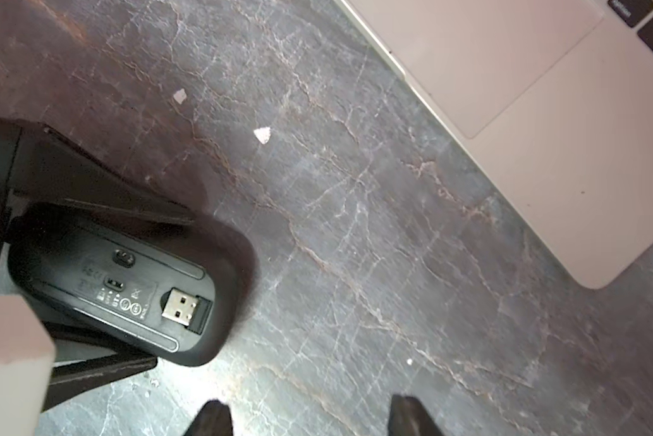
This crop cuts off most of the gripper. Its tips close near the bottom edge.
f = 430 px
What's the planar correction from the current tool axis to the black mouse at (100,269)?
3.7 in to the left and 1.2 in down
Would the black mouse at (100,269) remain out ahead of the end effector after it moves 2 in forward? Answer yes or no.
Yes
